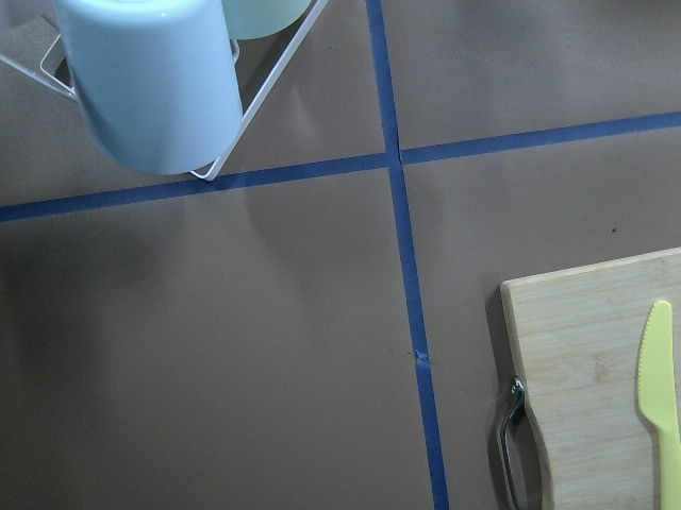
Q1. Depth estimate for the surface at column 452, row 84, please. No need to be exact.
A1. 32 centimeters.

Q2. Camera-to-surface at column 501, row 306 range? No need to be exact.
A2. 32 centimeters.

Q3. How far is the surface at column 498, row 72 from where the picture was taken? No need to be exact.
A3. 32 centimeters.

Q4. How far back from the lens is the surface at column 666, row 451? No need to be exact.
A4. 30 centimeters.

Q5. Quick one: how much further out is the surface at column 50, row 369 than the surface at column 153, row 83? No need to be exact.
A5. 13 centimeters.

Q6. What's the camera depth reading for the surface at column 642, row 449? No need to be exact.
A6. 31 centimeters.

